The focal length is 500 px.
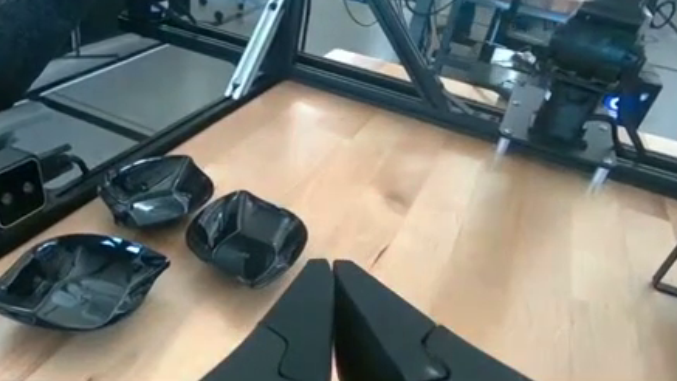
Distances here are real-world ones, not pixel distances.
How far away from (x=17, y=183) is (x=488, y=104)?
54.9cm

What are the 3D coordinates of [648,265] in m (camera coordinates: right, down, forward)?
(0.272, 0.067, 0.478)

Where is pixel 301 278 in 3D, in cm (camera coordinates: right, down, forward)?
(-0.7, 1.6, 9.3)

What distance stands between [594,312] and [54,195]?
429 millimetres

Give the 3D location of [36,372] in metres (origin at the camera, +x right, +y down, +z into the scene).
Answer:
(-0.171, 0.103, 0.262)

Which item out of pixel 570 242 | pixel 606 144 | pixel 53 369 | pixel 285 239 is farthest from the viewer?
pixel 606 144

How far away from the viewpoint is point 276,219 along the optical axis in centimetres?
38.4

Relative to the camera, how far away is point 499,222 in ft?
1.62

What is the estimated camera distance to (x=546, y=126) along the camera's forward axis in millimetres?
619

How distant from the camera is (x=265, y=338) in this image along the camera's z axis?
0.07 metres

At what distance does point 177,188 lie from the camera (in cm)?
39.3

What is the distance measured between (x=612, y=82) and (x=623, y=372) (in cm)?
32.5

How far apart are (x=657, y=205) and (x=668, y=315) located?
18.6 cm

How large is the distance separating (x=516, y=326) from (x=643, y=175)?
31.8 cm

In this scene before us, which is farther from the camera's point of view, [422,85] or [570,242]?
[422,85]

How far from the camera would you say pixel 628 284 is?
0.45 m

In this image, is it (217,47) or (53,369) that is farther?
(217,47)

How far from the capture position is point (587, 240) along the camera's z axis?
1.619 ft

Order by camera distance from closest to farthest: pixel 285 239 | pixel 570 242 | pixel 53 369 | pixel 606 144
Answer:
pixel 53 369, pixel 285 239, pixel 570 242, pixel 606 144

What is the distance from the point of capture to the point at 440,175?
54.6 cm

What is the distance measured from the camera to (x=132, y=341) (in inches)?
11.62

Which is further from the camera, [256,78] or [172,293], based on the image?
[256,78]

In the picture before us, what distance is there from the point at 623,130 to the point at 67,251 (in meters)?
0.62
